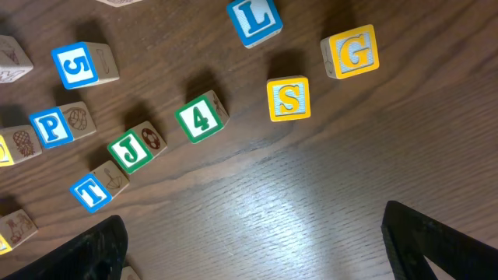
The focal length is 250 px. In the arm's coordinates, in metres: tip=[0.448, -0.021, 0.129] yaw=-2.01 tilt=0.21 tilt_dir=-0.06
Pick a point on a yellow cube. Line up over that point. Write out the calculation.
Yellow cube: at (350, 53)
Going straight down, the gripper lands at: (259, 142)
Offset right in the picture ≈ 0.063 m
Offset up in the picture ≈ 0.074 m
Picture right, in the arm's axes = (cos(yaw), sin(yaw)) = (cos(-2.01), sin(-2.01)) = (-0.425, -0.905)
Picture up, in the arm's axes = (-sin(yaw), cos(yaw)) = (0.905, -0.425)
Move = offset right · picture right + offset up · picture up = 0.063 · (-0.425, -0.905) + 0.074 · (0.905, -0.425) = (0.040, -0.088) m
New position = tip + move = (0.448, -0.021) + (0.040, -0.088) = (0.488, -0.109) m
Distance to move = √(0.040² + (-0.088)²) = 0.097 m
Lined up already (within 0.02 m)? 0.097 ≥ 0.02, so no
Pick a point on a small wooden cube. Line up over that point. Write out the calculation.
Small wooden cube: at (16, 65)
Going straight down, the gripper lands at: (259, 142)
Offset right in the picture ≈ -0.202 m
Offset up in the picture ≈ 0.065 m
Picture right, in the arm's axes = (cos(yaw), sin(yaw)) = (cos(-2.01), sin(-2.01)) = (-0.425, -0.905)
Picture up, in the arm's axes = (-sin(yaw), cos(yaw)) = (0.905, -0.425)
Move = offset right · picture right + offset up · picture up = -0.202 · (-0.425, -0.905) + 0.065 · (0.905, -0.425) = (0.145, 0.155) m
New position = tip + move = (0.448, -0.021) + (0.145, 0.155) = (0.593, 0.134) m
Distance to move = √(0.145² + 0.155²) = 0.212 m
Lined up already (within 0.02 m)? 0.212 ≥ 0.02, so no
